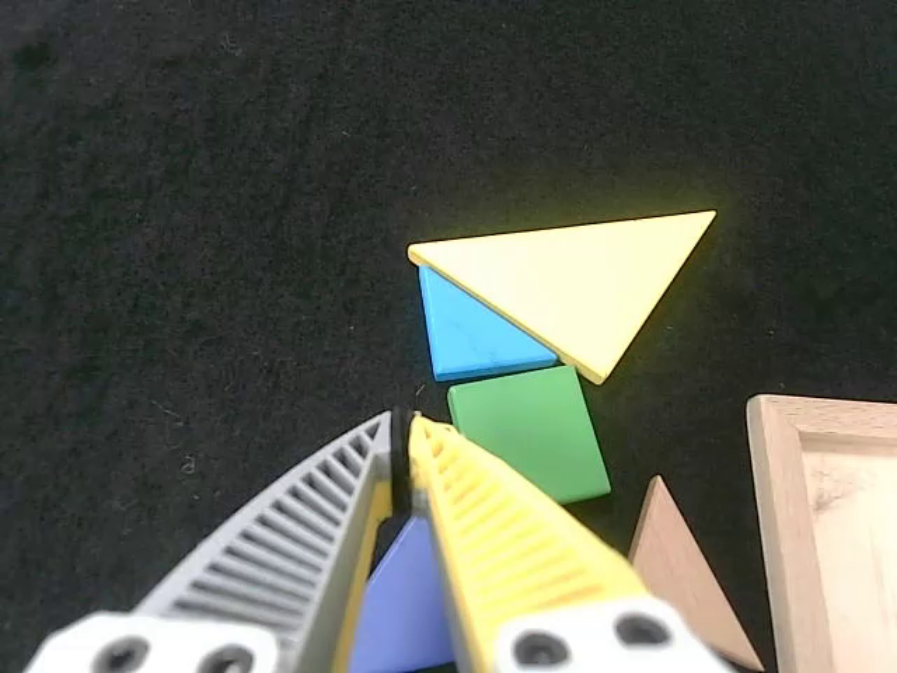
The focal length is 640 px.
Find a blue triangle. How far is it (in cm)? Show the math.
Position in the image: (471, 338)
Edge pixels: (443, 380), (490, 310)
Apparent size = √((490 − 443)² + (380 − 310)²) = 84 px
Real size ≈ 2.4 cm
Distance from the camera = focal length × real size / apparent size = 640 × 2.4 / 84 = 18.3 cm
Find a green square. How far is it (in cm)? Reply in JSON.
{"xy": [530, 432], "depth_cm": 16.7}
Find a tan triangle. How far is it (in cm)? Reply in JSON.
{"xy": [687, 568], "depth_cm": 15.6}
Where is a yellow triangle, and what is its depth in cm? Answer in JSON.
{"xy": [568, 281], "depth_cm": 18.6}
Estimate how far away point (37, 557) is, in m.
0.159
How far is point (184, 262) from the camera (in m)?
0.193
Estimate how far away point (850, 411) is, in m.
0.176
